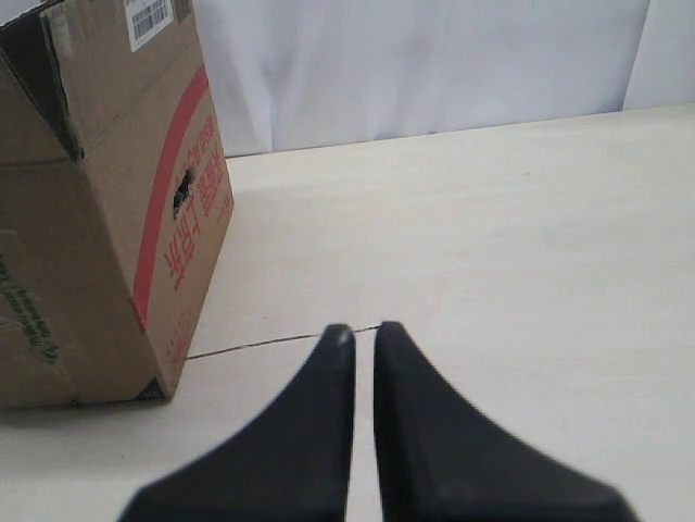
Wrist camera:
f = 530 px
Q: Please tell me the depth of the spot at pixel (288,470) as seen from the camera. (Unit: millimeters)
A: Looks like 61 mm.
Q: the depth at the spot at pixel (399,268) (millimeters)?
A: 429 mm.
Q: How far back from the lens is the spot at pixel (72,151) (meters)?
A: Close to 0.237 m.
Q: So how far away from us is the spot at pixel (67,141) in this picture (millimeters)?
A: Its depth is about 236 mm.
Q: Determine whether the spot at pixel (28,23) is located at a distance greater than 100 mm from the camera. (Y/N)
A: Y
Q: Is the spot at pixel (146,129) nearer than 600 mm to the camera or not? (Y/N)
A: Y
